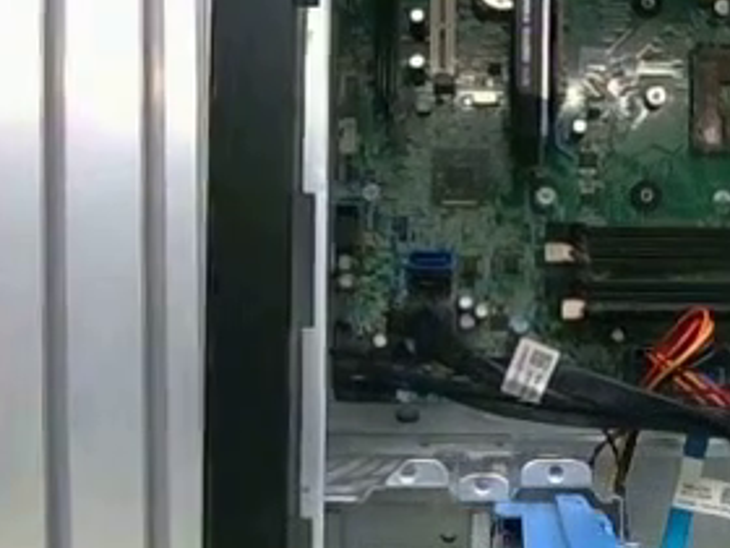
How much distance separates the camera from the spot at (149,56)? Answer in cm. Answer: 43.9 cm.
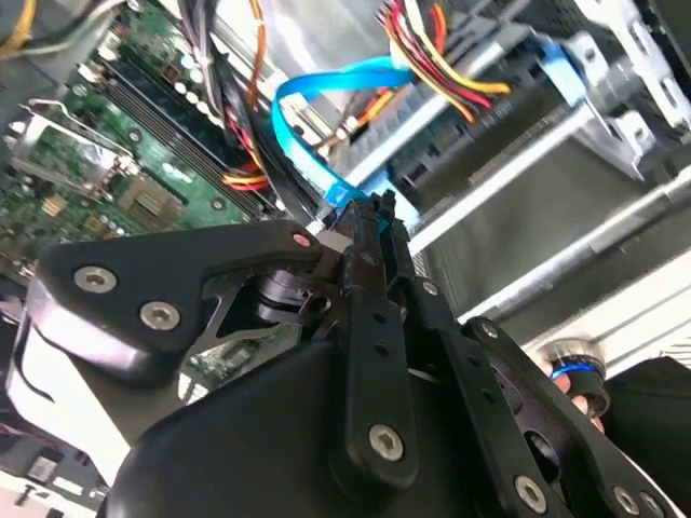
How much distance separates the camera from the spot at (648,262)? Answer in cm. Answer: 16.6 cm.
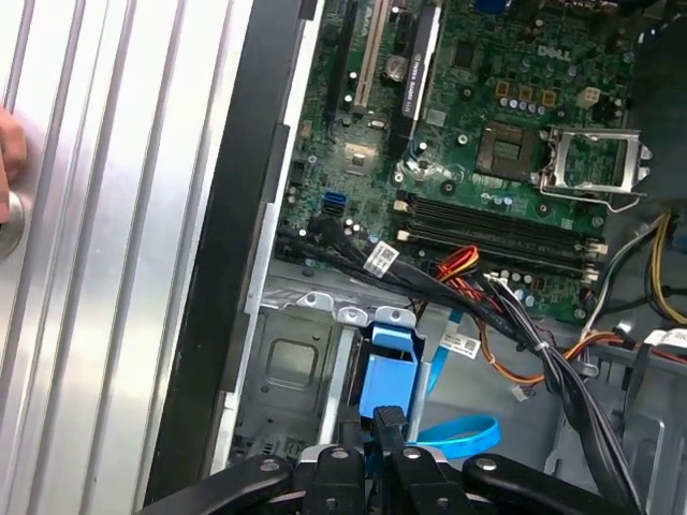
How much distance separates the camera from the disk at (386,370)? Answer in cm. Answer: 18.1 cm.
